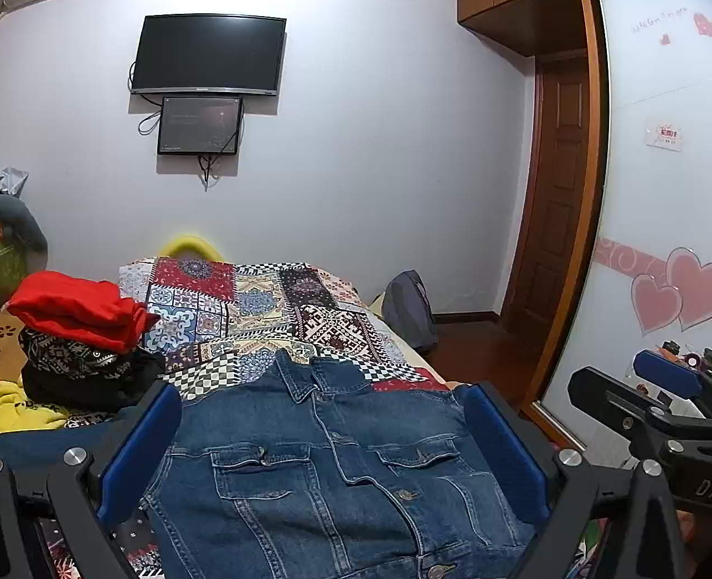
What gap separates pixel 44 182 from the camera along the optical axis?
44.77 inches

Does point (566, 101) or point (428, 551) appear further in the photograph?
point (566, 101)

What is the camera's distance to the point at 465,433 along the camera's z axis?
0.526 m

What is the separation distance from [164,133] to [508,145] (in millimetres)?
2115

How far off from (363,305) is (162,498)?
0.839 m

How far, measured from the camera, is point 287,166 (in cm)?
161.7

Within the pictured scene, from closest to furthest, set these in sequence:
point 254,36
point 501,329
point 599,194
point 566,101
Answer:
point 599,194
point 254,36
point 566,101
point 501,329

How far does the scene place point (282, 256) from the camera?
177.8 cm

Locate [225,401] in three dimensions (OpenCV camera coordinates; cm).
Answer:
(-20.5, 17.9, 49.2)

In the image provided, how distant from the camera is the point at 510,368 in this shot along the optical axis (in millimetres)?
1846

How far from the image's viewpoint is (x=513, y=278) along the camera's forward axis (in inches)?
90.29

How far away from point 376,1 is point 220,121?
3.770 feet

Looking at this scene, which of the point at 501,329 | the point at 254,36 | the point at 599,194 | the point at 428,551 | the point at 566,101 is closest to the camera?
the point at 428,551

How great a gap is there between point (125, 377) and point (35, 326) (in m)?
0.182

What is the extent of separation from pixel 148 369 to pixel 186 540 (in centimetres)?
38.6

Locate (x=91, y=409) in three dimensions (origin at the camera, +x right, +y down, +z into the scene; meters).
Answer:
(-0.452, 0.211, 0.432)

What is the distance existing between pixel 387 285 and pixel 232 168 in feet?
3.513

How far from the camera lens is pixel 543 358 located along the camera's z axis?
1.301 meters

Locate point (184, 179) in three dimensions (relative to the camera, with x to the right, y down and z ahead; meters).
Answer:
(-0.827, -0.544, 1.453)

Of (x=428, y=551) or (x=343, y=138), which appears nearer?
(x=428, y=551)

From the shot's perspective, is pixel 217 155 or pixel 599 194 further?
pixel 217 155

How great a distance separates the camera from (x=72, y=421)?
394mm

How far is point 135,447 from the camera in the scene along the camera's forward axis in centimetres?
7.4
